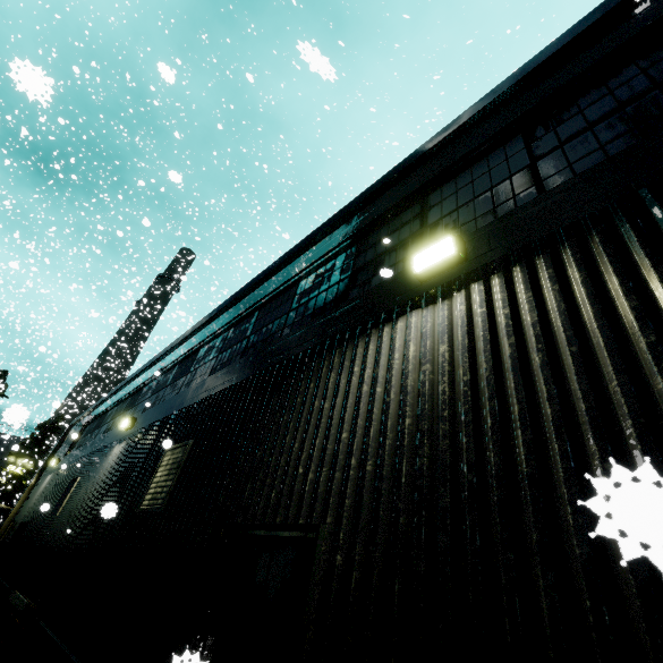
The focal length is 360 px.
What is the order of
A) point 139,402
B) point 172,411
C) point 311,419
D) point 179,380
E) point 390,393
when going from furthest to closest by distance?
point 139,402 → point 179,380 → point 172,411 → point 311,419 → point 390,393

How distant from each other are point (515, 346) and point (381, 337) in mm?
1334

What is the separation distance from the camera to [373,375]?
10.7 feet

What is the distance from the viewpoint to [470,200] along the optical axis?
12.8 ft

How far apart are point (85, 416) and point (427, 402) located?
63.3 ft

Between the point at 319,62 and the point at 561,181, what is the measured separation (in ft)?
8.90

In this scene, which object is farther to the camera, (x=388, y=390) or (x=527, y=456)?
(x=388, y=390)

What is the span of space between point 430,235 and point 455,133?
1.56 metres

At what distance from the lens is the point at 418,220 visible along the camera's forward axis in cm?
450

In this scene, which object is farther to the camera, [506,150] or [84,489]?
[84,489]

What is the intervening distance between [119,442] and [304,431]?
25.3ft

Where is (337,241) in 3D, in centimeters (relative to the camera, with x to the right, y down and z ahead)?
(9, -143, 572)

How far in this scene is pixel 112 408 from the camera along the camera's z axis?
13715 millimetres

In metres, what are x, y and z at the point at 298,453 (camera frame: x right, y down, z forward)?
(-0.31, 1.15, 3.46)

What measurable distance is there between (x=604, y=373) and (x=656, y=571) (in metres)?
0.87

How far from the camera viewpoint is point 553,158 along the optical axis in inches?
130

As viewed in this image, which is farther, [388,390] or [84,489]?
[84,489]

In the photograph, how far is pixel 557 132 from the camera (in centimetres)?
347

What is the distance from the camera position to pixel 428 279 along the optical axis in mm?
3436

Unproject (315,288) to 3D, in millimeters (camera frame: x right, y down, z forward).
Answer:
(-246, -688, 5726)

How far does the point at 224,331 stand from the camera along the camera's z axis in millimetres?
8134

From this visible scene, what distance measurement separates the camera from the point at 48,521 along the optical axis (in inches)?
402

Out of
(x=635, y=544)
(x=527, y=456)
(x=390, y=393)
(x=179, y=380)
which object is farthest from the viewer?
(x=179, y=380)
